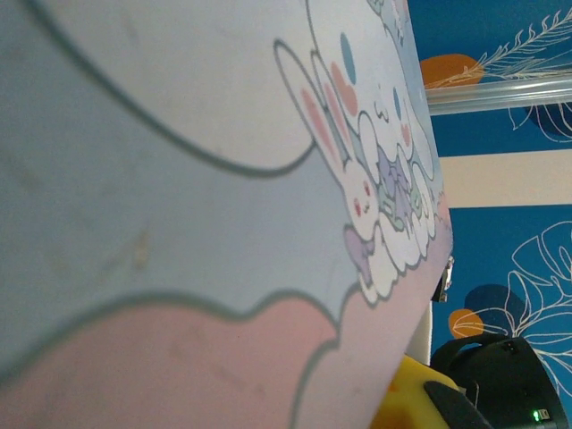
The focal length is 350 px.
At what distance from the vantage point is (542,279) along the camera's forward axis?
25.37 inches

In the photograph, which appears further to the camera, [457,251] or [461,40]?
[457,251]

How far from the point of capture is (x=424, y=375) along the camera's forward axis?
0.065 metres

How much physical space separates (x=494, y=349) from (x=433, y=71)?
60.6 centimetres

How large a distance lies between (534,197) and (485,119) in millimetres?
187

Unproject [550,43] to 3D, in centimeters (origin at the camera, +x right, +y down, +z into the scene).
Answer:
(46.0, -29.8, 60.7)

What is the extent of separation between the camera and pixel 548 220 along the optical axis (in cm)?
66.6

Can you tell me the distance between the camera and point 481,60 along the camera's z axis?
65.2 centimetres

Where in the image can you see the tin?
(223, 179)

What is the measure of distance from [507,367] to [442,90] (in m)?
0.654

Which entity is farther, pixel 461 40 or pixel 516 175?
pixel 516 175

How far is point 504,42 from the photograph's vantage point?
23.92 inches

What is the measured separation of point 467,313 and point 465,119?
0.402 m

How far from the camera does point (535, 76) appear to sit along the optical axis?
0.695m

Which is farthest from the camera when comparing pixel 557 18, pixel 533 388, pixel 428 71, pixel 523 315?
pixel 428 71

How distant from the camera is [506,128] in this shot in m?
0.723

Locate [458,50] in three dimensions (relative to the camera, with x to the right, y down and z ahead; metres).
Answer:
(0.312, -0.296, 0.629)

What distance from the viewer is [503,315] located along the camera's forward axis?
2.114ft
